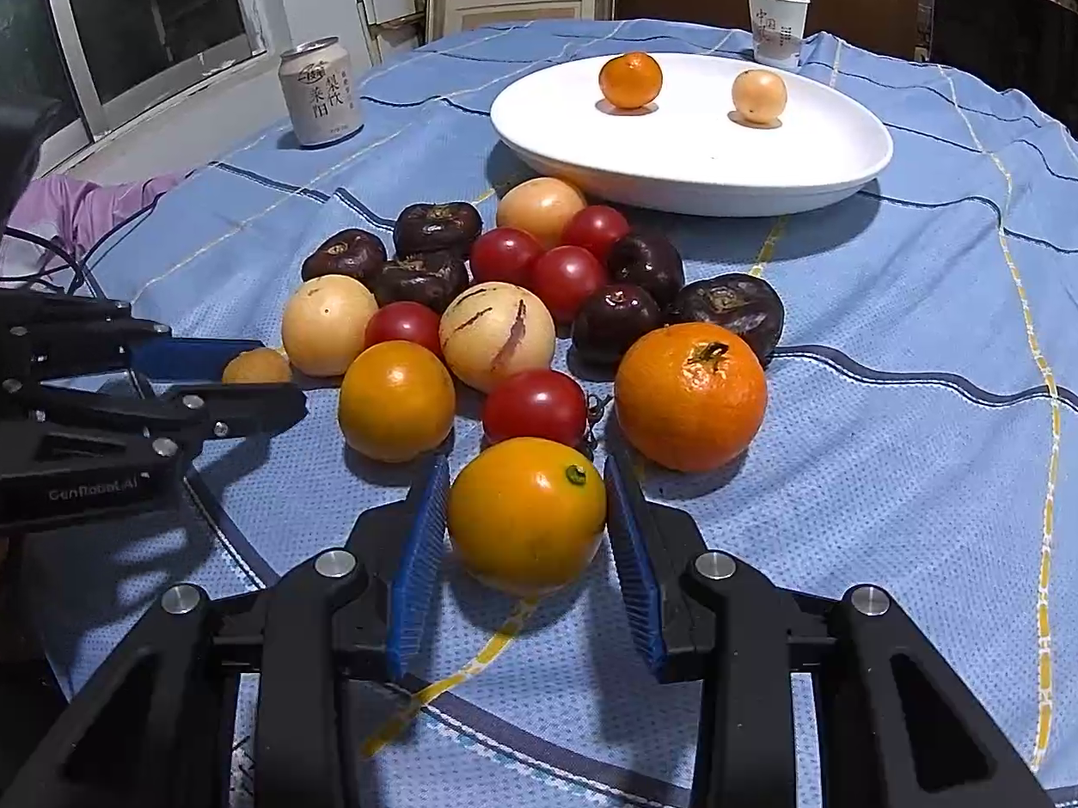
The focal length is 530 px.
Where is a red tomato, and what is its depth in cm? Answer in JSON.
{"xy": [535, 406], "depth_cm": 15.0}
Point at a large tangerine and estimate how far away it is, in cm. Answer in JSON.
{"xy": [690, 396], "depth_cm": 13.5}
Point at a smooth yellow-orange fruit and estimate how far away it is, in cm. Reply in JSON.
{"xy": [526, 514], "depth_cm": 10.4}
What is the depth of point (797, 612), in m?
0.067
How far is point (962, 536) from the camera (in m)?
0.112
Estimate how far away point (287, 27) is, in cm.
120.8
